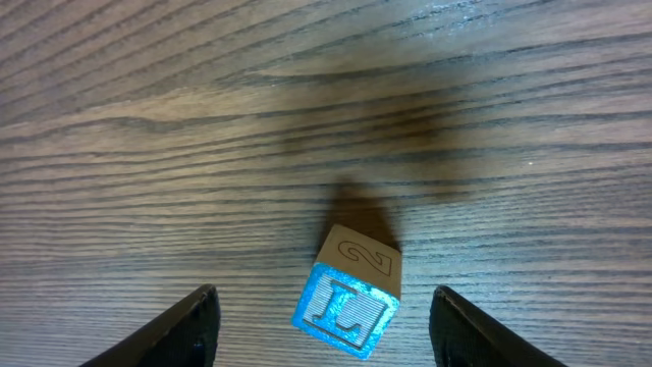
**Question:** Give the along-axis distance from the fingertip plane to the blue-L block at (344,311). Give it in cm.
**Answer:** 0.9

